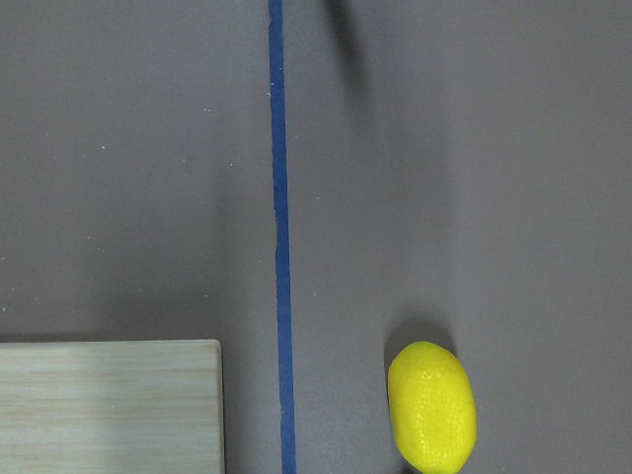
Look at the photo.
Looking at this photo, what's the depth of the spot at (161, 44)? 12.9in
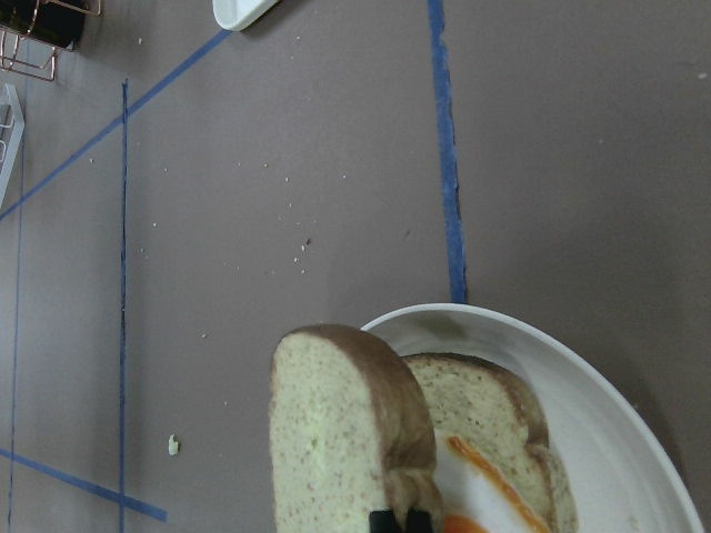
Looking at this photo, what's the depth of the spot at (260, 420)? 13.5in
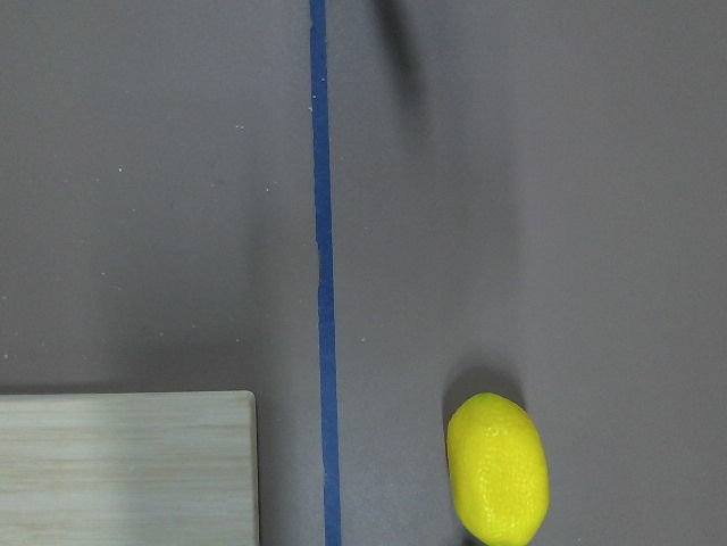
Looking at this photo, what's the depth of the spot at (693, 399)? 13.0in
